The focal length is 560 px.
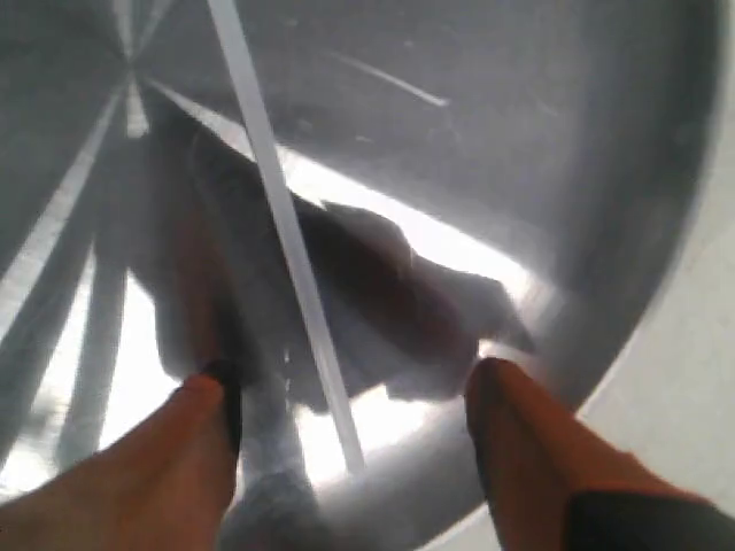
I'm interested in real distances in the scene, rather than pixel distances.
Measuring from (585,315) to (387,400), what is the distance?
5.5cm

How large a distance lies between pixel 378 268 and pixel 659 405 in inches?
3.64

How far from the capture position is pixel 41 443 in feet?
0.439

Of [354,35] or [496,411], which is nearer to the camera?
[496,411]

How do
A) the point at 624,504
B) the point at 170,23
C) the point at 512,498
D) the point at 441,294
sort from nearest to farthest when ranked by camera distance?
1. the point at 624,504
2. the point at 512,498
3. the point at 170,23
4. the point at 441,294

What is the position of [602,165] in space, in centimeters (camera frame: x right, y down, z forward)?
(5.8, -2.1, 13.9)

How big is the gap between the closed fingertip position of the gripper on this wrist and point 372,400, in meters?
0.026

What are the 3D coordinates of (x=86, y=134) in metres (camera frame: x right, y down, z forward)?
(-0.060, -0.025, 0.123)

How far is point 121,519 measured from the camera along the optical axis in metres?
0.063

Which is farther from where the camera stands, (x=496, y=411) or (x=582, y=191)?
(x=582, y=191)

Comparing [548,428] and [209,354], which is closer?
[548,428]

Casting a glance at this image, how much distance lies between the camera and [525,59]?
0.441 feet

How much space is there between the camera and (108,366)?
13.3 cm

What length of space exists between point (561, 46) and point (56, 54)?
11.2cm

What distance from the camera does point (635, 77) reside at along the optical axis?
0.441ft

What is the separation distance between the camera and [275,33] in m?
0.126

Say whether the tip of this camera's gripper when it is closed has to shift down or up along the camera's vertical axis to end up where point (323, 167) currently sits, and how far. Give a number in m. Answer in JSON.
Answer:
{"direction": "up", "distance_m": 0.052}

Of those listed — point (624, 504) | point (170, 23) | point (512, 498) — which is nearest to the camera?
point (624, 504)

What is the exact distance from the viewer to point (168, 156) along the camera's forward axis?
127 mm

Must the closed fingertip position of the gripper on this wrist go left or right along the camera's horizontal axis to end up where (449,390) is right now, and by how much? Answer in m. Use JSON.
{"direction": "right", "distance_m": 0.022}

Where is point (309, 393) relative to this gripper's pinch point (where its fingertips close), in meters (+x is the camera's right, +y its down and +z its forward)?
(-0.014, 0.004, 0.022)

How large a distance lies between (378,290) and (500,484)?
0.054m

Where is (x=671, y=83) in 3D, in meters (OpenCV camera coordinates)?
(0.071, -0.039, 0.133)

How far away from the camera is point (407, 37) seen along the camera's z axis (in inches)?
5.13

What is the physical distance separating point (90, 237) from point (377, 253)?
0.065 m

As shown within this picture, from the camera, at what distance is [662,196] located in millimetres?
139

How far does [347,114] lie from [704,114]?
0.276 ft
